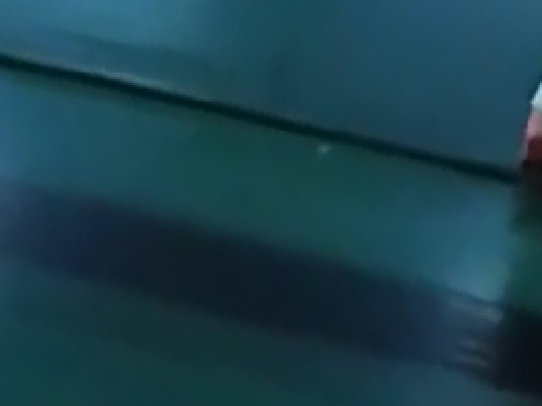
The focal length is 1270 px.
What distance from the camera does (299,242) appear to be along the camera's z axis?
3.369 feet

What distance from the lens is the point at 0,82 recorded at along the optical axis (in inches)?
43.75

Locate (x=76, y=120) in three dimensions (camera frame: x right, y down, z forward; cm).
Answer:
(-16.5, -6.9, 109.6)

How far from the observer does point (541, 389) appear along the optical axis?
81.3 centimetres

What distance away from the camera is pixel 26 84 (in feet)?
3.62

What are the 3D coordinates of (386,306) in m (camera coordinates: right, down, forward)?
(0.103, 0.093, 1.131)

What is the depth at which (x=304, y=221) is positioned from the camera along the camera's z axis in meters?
1.01

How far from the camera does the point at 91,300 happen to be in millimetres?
829

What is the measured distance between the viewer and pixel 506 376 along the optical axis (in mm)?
828

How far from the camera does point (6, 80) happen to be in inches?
43.76

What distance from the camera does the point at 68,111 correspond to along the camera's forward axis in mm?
1098

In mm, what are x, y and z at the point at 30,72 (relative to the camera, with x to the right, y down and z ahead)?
(-205, -111, 1104)
